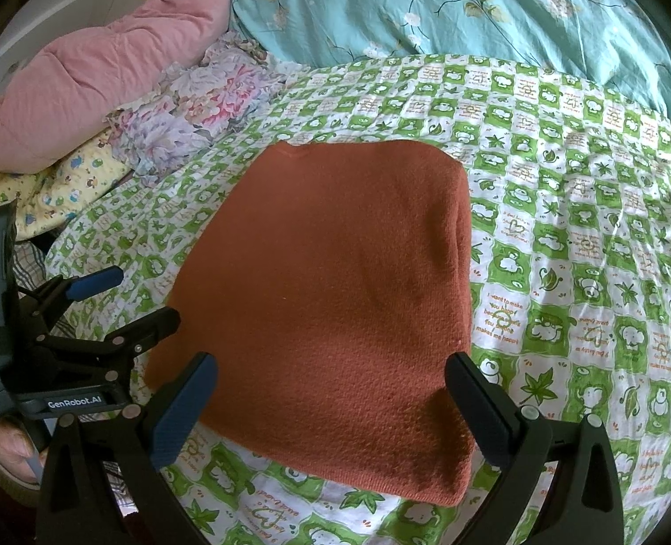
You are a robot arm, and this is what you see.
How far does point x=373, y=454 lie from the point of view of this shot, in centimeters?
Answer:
11.0 centimeters
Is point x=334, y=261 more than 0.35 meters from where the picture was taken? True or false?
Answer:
false
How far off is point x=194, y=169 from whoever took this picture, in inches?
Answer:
16.9 inches
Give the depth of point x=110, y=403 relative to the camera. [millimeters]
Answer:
72 millimeters
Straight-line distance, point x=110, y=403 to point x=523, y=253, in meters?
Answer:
0.285 meters
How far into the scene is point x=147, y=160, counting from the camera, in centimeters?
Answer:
44.5 centimeters
